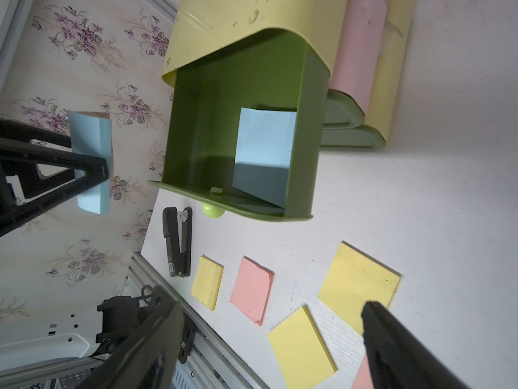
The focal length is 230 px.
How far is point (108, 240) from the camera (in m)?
0.69
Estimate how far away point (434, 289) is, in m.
0.23
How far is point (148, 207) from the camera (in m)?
0.76
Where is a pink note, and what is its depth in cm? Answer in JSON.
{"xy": [249, 297], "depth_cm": 38.4}
